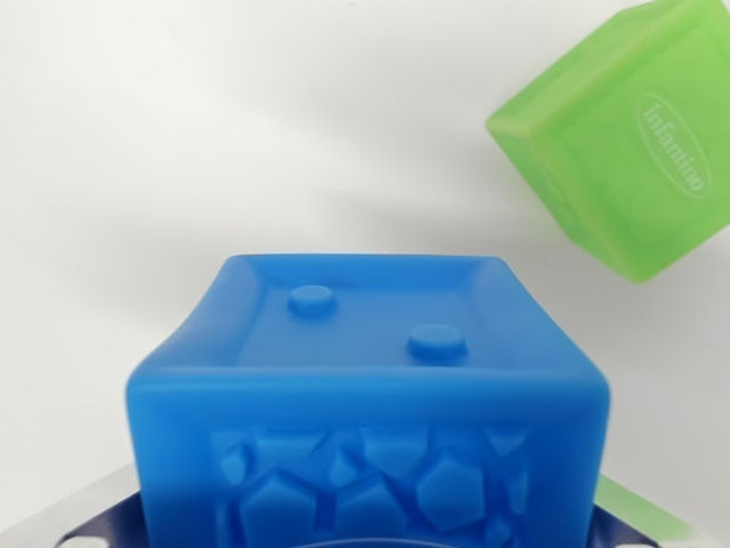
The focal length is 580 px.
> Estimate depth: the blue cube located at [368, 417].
Close to 6.9cm.
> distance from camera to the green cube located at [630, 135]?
Looks like 14.3cm.
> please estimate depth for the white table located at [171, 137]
The depth is 19.5cm.
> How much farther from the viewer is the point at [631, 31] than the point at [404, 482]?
7.6cm, approximately.
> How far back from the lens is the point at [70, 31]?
Roughly 18.5cm from the viewpoint.
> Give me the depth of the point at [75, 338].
The point at [75, 338] sits about 21.6cm away.
